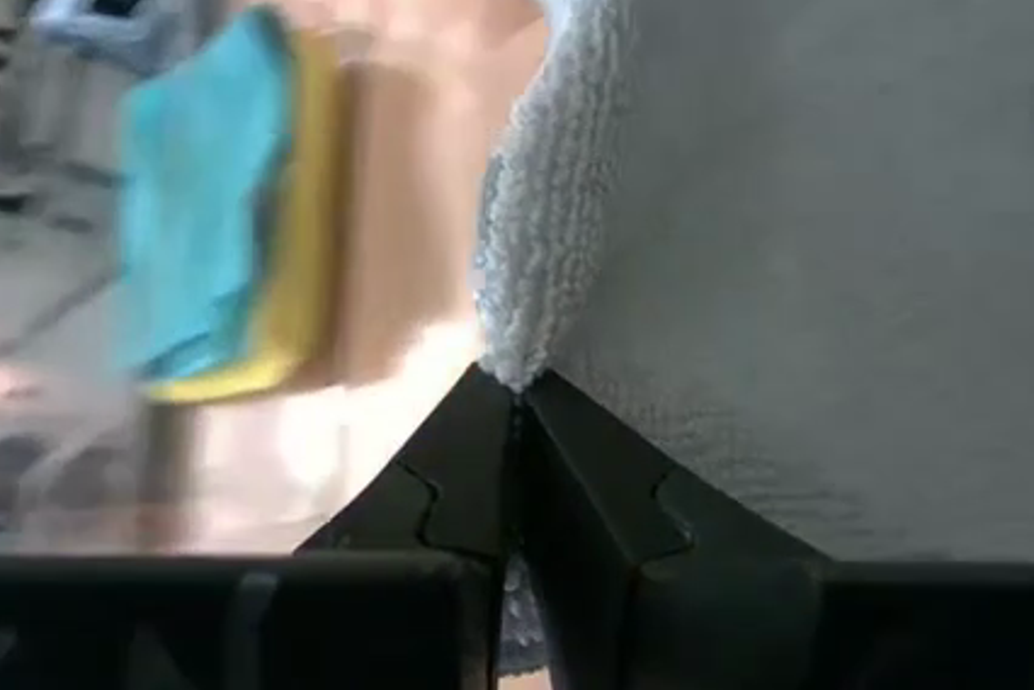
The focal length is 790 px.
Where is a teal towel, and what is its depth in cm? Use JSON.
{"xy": [207, 115], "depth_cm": 35.0}
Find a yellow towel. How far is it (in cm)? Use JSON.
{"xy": [287, 331], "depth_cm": 30.8}
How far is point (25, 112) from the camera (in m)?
3.237
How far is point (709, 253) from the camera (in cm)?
13.0
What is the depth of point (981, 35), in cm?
14.0
